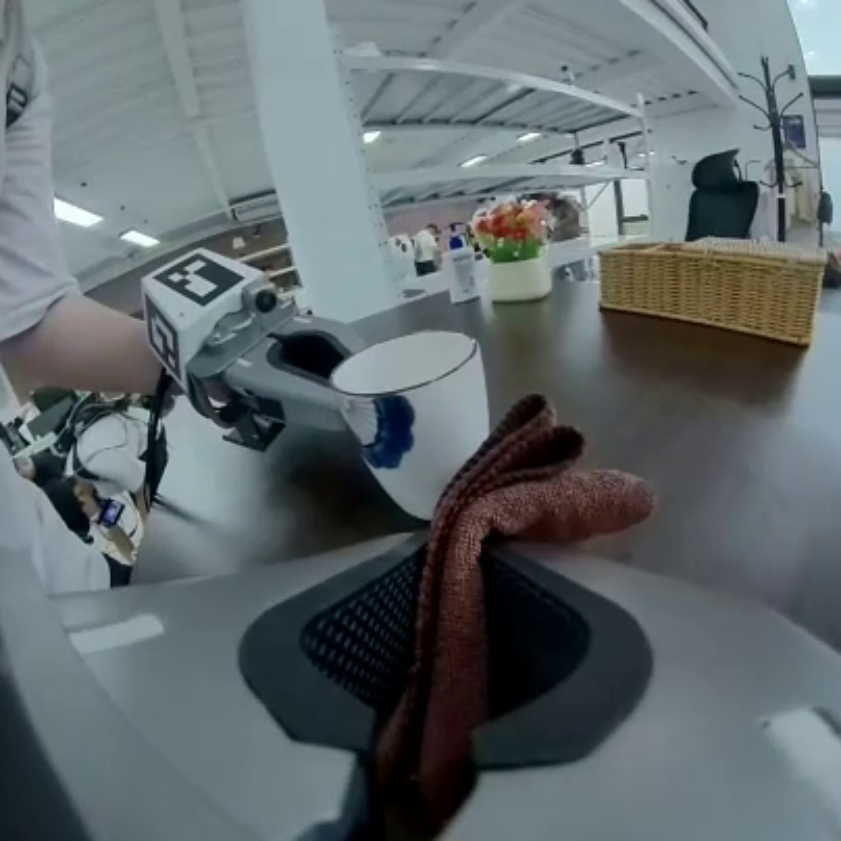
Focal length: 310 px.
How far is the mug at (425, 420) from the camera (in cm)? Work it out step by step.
Physical span: about 6.4 cm
Edge pixels: (363, 449), (486, 393)
Span in pixels = sqrt((486 - 363)^2 + (449 - 393)^2) = 135 px
Distance from the camera = focal length * physical span / span in pixels = 310 * 6.4 / 135 = 14.7 cm
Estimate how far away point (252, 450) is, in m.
0.280
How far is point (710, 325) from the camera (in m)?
0.343
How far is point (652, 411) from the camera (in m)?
0.230
